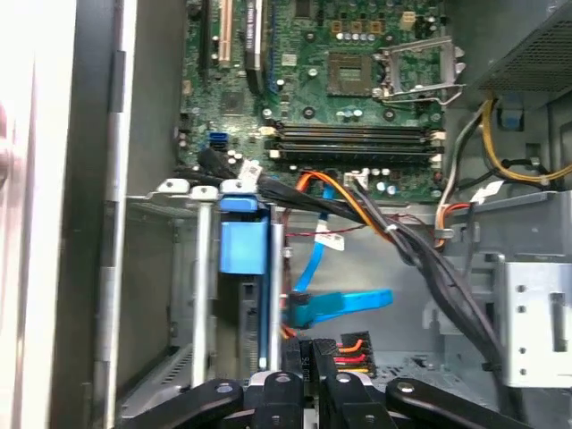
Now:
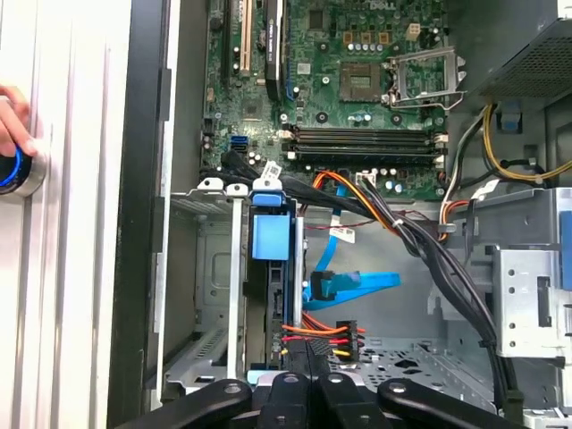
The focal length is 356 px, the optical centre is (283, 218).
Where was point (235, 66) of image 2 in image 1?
[214, 56]
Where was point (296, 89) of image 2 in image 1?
[280, 82]
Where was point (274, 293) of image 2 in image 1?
[247, 312]
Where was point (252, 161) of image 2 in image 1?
[232, 160]
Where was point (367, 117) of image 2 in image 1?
[358, 112]
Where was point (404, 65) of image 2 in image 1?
[397, 57]
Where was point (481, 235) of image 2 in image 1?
[482, 242]
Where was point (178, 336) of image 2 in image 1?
[147, 354]
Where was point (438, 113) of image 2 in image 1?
[434, 109]
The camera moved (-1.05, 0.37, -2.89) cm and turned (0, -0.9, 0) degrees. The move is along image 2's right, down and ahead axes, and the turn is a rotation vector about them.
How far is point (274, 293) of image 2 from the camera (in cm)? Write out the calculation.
Same point in image 1: (247, 312)
Lens distortion: small
Without the rotation = (247, 312) rotated by (0, 0.9, 0) degrees = (253, 312)
Disparity in x = 253 − 274 = -21 px
Pixels from centre = 253 − 283 = -30 px
Depth = (focal length × move right − pixels from centre × move ahead) / disparity = (356 × (-1.05) − (-30) × (-2.89)) / (-21) = (-373.8 − 86.7) / (-21) = -460.5 / (-21) = 21.9 cm
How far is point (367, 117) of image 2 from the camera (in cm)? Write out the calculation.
Same point in image 1: (358, 112)
Lens distortion: small
Without the rotation = (358, 112) rotated by (0, 0.9, 0) degrees = (364, 112)
Disparity in y = 112 − 117 = -5 px, too small to triangulate
Estimated depth ≈ 35.0 cm
